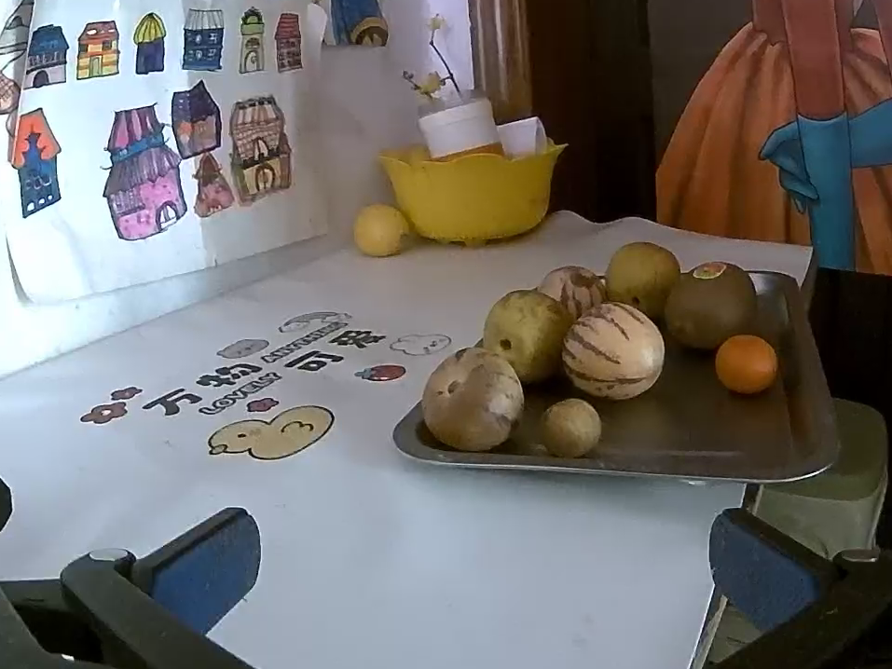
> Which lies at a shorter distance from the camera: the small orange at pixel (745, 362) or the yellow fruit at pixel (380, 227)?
small orange
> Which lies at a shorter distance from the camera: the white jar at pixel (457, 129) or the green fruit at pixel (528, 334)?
green fruit
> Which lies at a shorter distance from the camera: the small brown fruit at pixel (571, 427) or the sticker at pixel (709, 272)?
small brown fruit
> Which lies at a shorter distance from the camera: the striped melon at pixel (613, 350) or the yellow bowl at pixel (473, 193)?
striped melon
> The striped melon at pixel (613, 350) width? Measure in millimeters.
53
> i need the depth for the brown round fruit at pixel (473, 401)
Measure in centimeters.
31.5
